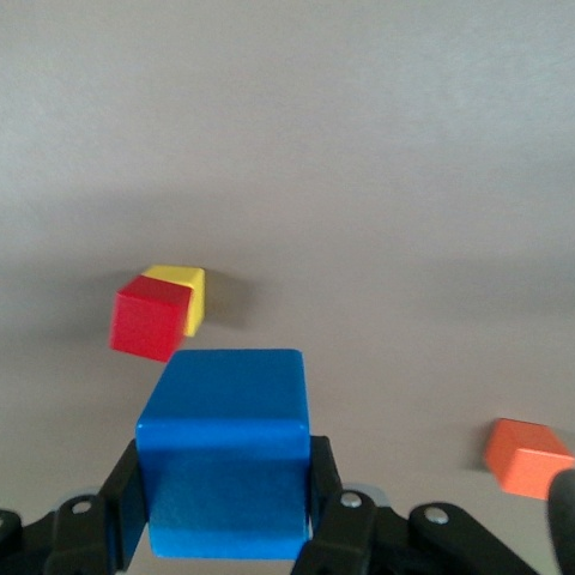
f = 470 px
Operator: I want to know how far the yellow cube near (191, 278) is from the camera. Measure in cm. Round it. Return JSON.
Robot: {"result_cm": 40}
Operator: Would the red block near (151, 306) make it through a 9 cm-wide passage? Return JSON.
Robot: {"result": true}
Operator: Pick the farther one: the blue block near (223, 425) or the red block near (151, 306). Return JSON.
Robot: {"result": "red block"}
